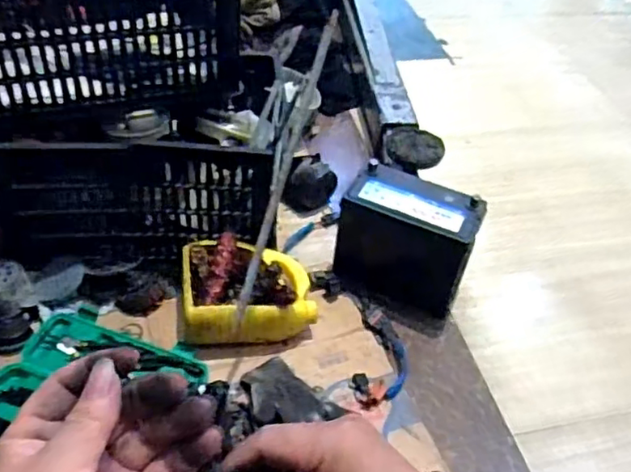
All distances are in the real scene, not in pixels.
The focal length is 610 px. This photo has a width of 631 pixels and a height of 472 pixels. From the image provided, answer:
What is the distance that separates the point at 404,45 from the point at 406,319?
1117 mm

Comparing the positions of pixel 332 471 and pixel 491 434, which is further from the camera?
pixel 491 434

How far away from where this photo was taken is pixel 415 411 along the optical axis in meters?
0.975

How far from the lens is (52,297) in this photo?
3.519 feet

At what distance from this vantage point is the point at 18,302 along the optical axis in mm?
1032

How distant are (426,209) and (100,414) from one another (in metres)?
0.825

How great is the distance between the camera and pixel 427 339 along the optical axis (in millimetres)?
1117

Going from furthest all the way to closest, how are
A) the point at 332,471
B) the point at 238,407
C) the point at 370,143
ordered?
the point at 370,143 → the point at 238,407 → the point at 332,471

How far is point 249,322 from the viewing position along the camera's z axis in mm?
981

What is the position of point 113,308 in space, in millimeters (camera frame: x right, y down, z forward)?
(-351, 126, 1060)

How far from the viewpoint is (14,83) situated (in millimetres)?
958

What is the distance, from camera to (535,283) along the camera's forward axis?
1364mm

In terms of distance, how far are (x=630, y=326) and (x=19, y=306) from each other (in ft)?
3.874

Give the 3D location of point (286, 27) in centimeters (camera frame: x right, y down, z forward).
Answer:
(-7.1, -51.2, 149.7)

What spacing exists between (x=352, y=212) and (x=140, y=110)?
41.4cm

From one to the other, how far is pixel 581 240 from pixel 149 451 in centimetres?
131.0

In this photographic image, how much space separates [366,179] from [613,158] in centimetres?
93.2

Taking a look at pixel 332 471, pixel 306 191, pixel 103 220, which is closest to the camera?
pixel 332 471

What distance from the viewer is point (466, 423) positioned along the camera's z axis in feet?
3.193

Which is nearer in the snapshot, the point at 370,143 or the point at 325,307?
the point at 325,307

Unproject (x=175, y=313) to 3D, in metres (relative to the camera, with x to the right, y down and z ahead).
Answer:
(-0.250, 0.137, 1.083)

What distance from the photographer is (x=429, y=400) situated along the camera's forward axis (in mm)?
1037

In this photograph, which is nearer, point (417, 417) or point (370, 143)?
point (417, 417)
